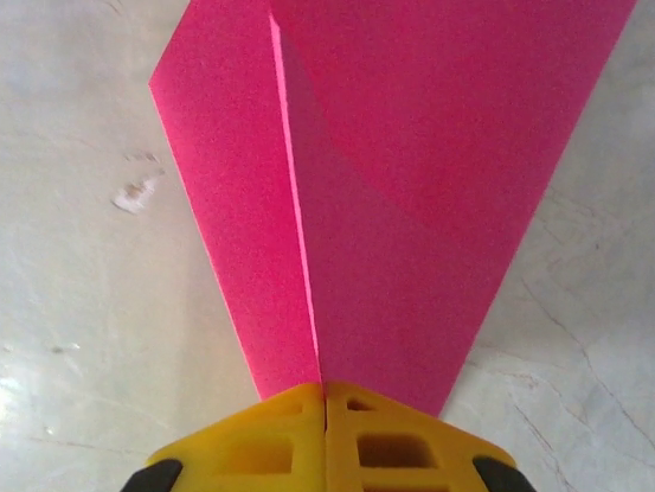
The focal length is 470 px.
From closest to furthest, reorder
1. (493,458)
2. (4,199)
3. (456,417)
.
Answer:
(493,458)
(4,199)
(456,417)

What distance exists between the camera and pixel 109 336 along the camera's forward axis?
0.319 feet

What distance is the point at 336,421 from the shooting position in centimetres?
7.5

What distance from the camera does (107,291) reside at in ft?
0.32

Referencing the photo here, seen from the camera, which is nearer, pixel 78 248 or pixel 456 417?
pixel 78 248

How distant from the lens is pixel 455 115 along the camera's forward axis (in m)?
0.10

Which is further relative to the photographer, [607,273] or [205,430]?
[607,273]

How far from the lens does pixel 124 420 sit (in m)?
0.10

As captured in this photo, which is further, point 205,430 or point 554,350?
point 554,350

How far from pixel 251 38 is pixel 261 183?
0.03m

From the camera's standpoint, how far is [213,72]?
93 millimetres

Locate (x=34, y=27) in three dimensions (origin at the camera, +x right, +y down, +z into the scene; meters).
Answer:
(-0.058, -0.043, 0.089)

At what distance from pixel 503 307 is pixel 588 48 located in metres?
0.07

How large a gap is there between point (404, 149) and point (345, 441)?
0.201 ft

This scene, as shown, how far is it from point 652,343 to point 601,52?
8.1cm

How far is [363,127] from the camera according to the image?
9.9cm

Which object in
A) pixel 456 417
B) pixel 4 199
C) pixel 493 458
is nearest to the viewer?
pixel 493 458

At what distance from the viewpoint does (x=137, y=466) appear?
0.10 metres

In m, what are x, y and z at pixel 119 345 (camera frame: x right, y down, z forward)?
(-0.044, 0.021, 0.098)

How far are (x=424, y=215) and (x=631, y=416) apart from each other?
0.291 ft

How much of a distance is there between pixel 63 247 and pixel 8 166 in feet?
0.06

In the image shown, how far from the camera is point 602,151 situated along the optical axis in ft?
0.40

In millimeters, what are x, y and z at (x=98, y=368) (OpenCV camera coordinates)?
(-48, 26, 97)
